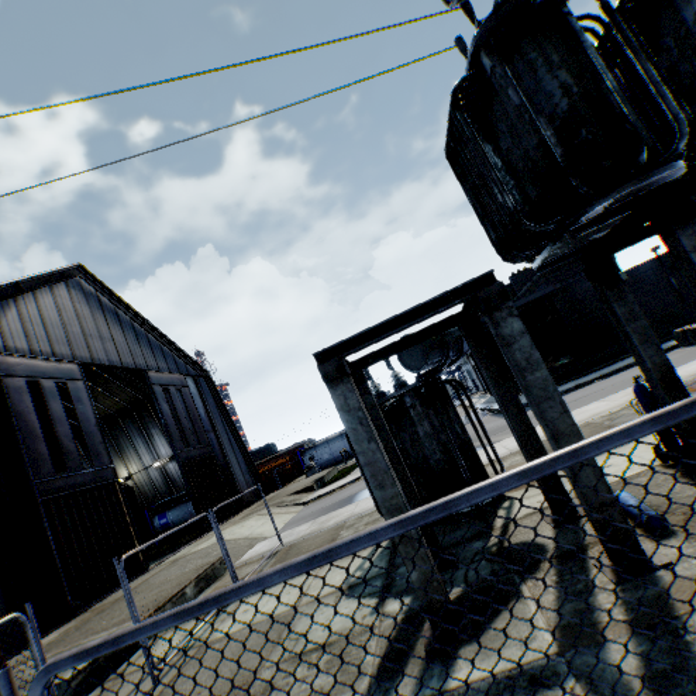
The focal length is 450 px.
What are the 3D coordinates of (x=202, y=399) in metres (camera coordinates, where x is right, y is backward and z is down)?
(-10.83, -32.94, 3.88)

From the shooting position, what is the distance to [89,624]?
12776 millimetres

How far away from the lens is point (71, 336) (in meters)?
22.4

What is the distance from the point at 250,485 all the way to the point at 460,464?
2858cm

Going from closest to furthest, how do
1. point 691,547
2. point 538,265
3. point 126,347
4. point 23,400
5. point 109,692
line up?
point 691,547 < point 538,265 < point 109,692 < point 23,400 < point 126,347

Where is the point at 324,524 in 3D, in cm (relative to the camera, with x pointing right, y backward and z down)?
(-82, -1544, 615)

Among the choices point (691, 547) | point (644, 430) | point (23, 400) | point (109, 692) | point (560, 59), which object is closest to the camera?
point (644, 430)

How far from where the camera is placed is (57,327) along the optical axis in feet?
71.2

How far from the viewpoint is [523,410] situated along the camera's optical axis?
7.31m

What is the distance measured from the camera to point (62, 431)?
18845 millimetres

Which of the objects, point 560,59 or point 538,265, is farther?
point 538,265

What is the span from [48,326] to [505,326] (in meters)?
22.7

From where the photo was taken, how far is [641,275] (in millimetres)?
30267

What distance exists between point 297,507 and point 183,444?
28.8ft

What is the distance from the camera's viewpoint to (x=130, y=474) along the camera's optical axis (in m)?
36.8

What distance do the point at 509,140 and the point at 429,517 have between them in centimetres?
643

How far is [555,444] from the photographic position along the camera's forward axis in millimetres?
5185

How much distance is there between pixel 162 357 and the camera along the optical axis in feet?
99.9

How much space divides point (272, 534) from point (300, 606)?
12.0 meters

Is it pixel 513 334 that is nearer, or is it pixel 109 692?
pixel 513 334

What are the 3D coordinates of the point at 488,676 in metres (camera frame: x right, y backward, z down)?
(1.30, -4.19, 3.07)

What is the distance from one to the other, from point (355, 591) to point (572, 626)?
4304mm

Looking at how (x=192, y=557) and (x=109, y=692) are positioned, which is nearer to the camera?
(x=109, y=692)
